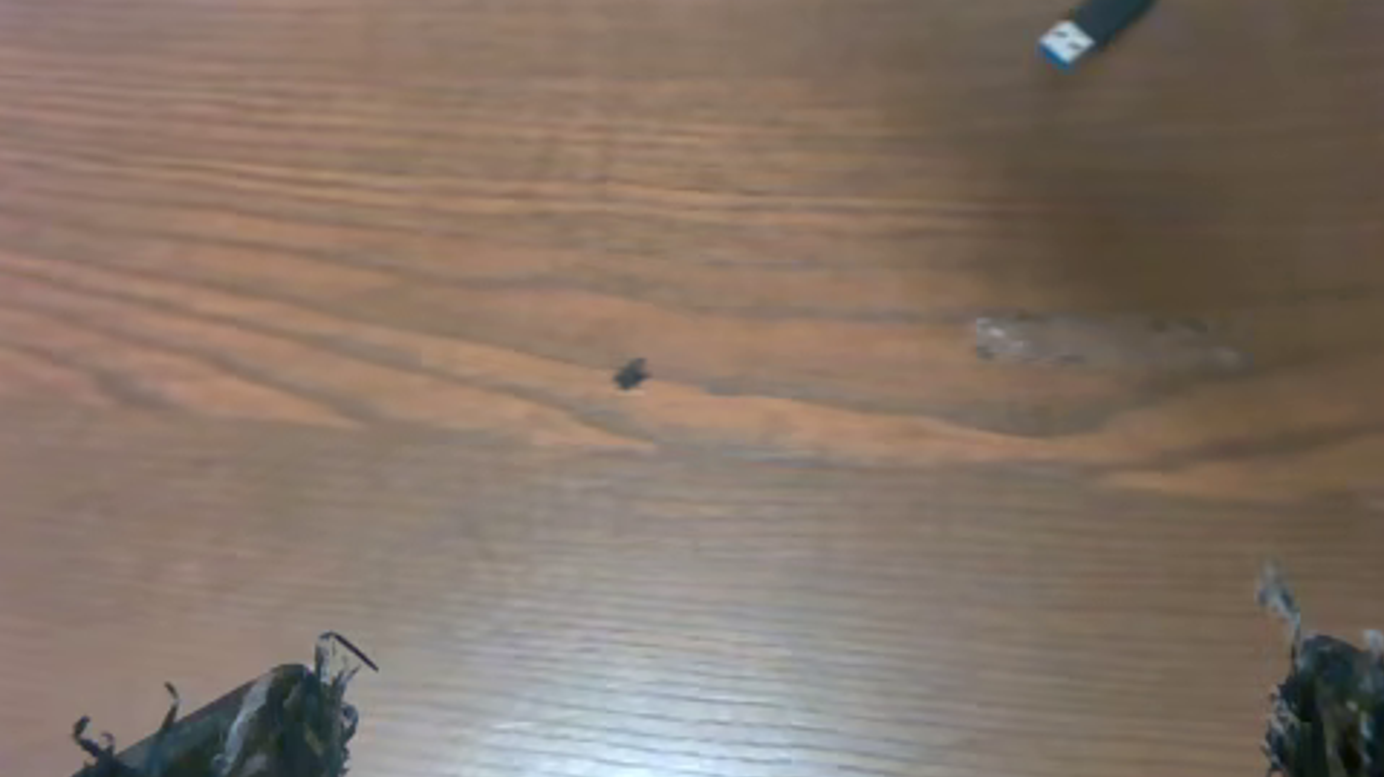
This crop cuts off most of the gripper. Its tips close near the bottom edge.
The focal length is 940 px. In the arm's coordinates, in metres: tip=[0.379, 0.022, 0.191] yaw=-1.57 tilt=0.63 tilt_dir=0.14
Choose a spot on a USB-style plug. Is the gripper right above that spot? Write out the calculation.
USB-style plug: pixel (1099, 21)
Going straight down, the gripper lands at: (853, 645)
Offset right in the picture ≈ 0.082 m
Offset up in the picture ≈ 0.197 m
Picture right, in the arm's axes = (cos(yaw), sin(yaw)) = (cos(-1.57), sin(-1.57)) = (0.001, -1.000)
Picture up, in the arm's axes = (-sin(yaw), cos(yaw)) = (1.000, 0.001)
Move = offset right × picture right + offset up × picture up = 0.082 × (0.001, -1.000) + 0.197 × (1.000, 0.001) = (0.197, -0.082) m
Target = tip + move = (0.379, 0.022) + (0.197, -0.082) = (0.576, -0.060) m
Length of the move = √(0.197² + (-0.082)²) = 0.213 m
Lined up (within 0.02 m)? 0.213 ≥ 0.02, so no
